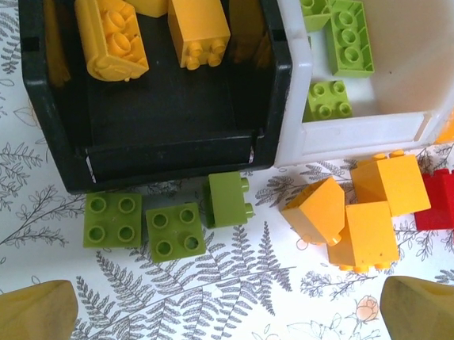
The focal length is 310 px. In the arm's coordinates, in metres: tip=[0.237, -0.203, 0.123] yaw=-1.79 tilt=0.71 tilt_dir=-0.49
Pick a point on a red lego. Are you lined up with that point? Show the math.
Red lego: at (446, 211)
Going straight down, the gripper lands at: (189, 271)
Offset right in the image ≈ 0.174 m
Offset up in the image ≈ 0.037 m
Image right, in the arm's axes = (cos(yaw), sin(yaw)) = (cos(-1.79), sin(-1.79)) = (-0.217, -0.976)
Image up, in the arm's axes = (-sin(yaw), cos(yaw)) = (0.976, -0.217)
Move = offset right × image right + offset up × image up = 0.174 × (-0.217, -0.976) + 0.037 × (0.976, -0.217) = (-0.002, -0.178) m
Target = tip + move = (0.237, -0.203) + (-0.002, -0.178) = (0.235, -0.381) m
Length of the move = √((-0.002)² + (-0.178)²) = 0.178 m
Lined up (within 0.02 m)? 0.178 ≥ 0.02, so no
